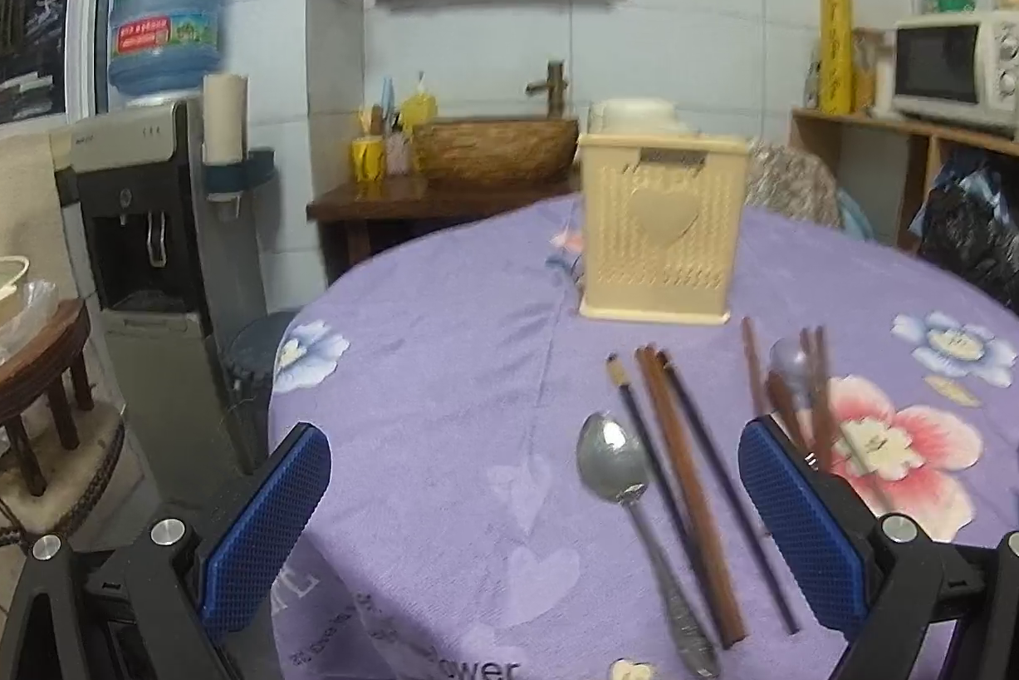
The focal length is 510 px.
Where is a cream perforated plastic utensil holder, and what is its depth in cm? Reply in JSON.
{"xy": [663, 203], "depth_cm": 39.7}
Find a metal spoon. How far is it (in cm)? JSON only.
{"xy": [613, 461], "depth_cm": 24.4}
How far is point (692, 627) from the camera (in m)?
0.161
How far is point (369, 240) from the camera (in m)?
1.042
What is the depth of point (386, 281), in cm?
52.6
